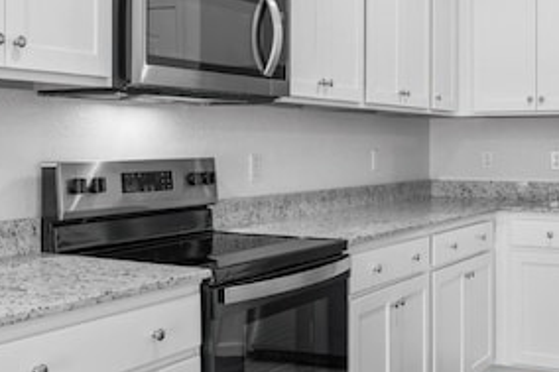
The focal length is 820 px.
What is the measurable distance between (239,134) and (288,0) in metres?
0.65

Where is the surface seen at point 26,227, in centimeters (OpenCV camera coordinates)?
(-69, 11, 231)

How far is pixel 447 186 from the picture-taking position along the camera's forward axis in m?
4.79

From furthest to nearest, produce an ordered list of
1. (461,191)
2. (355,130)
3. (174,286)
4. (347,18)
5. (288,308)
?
1. (461,191)
2. (355,130)
3. (347,18)
4. (288,308)
5. (174,286)

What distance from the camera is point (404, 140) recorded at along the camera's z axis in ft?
14.9

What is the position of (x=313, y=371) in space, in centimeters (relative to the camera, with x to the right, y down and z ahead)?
(11, 56, 251)

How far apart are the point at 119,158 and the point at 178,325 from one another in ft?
2.65

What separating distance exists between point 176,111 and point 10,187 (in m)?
0.72

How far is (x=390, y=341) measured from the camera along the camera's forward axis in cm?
304

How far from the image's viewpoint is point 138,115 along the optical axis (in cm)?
269

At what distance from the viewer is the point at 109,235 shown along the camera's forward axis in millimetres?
2476

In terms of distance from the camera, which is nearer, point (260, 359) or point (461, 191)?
point (260, 359)

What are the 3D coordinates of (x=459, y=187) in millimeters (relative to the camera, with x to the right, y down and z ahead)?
(1060, 11, 4753)

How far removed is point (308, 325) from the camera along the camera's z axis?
246 cm

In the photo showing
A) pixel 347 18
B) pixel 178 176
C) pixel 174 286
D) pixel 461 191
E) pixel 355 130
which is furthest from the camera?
pixel 461 191

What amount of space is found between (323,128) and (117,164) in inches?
56.2

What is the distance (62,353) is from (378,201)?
2674 millimetres

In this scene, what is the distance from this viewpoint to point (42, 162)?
2.37 meters

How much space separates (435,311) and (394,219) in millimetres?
433

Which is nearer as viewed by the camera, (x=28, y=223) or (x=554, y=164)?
(x=28, y=223)

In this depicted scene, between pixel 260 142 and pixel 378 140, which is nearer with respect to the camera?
pixel 260 142

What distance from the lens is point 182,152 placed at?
2886mm

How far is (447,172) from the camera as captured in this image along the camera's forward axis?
4820 millimetres
